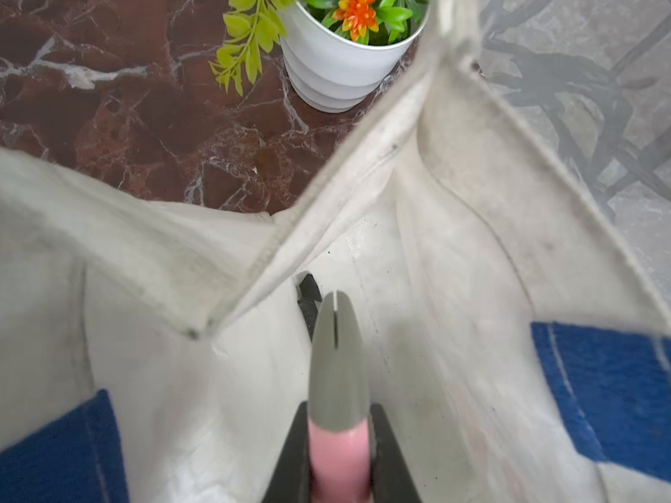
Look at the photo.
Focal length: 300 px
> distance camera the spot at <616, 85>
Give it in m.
0.341 meters
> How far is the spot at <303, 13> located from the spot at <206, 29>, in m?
0.162 meters
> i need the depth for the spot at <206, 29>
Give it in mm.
319 millimeters
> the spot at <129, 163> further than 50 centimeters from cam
no
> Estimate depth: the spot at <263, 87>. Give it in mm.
325 millimeters
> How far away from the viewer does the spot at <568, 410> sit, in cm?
7.5 centimeters
